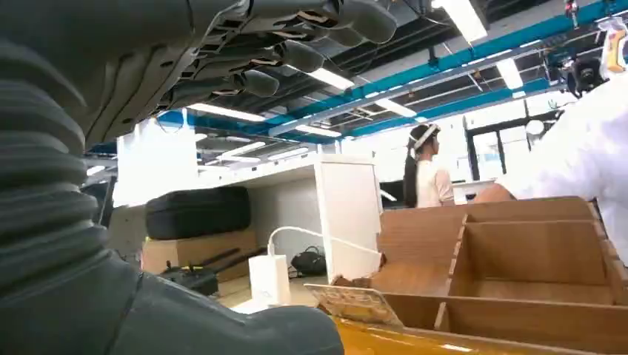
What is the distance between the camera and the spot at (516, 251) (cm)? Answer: 27.7
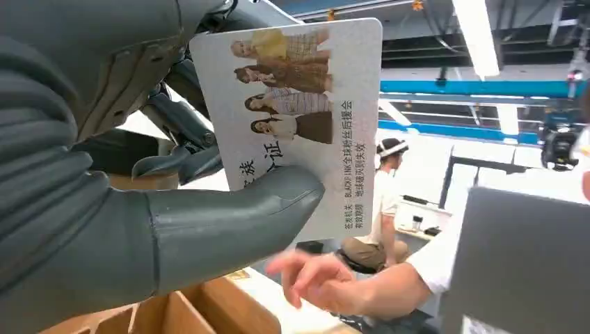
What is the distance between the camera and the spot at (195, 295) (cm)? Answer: 28.0
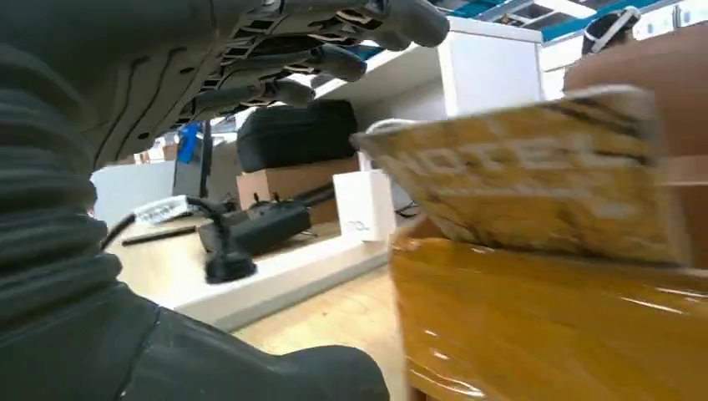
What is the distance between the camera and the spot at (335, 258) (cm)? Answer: 31.6
